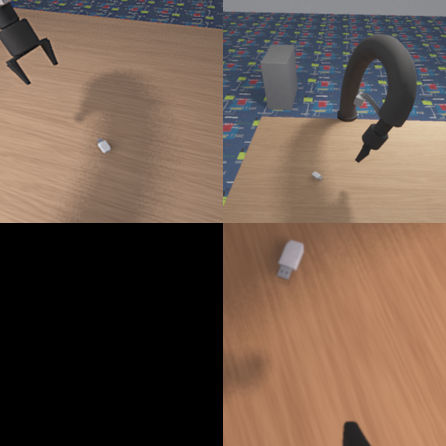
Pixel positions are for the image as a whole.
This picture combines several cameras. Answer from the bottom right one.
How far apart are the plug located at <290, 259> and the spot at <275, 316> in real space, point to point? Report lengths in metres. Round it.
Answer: 0.06 m
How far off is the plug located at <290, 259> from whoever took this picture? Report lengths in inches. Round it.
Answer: 12 in
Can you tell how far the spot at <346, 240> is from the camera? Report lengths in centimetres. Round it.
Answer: 31 cm
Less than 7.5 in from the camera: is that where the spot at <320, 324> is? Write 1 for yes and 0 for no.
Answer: 0
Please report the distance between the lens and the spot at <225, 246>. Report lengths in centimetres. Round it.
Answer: 31 cm
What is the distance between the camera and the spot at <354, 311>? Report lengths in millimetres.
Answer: 302 mm
